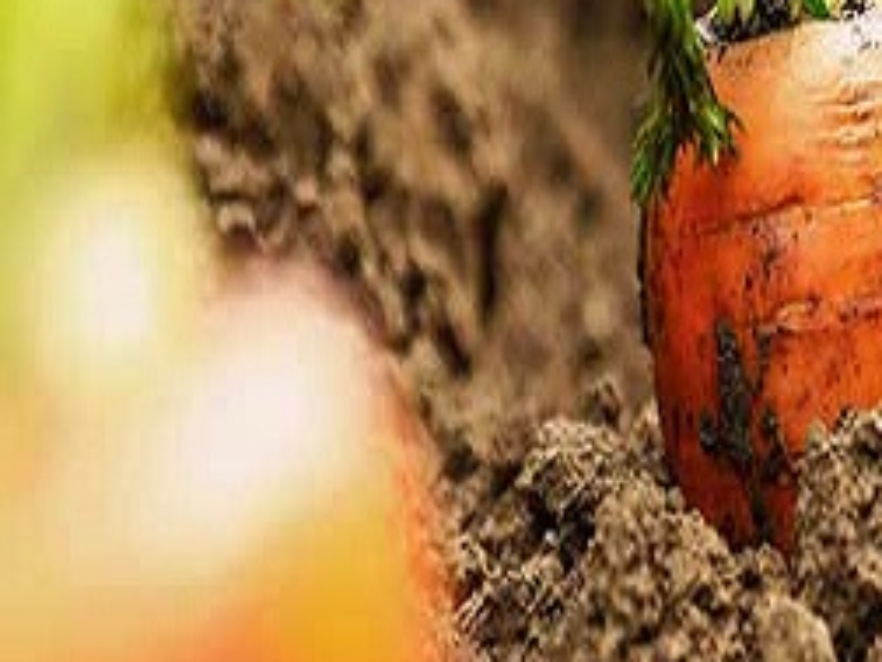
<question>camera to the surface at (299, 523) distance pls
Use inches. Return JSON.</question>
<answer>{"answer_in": 16.7}</answer>
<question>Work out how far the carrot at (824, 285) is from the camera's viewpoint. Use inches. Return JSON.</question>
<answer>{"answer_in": 20.6}</answer>
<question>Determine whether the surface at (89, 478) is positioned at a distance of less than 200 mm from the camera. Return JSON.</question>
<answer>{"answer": false}</answer>
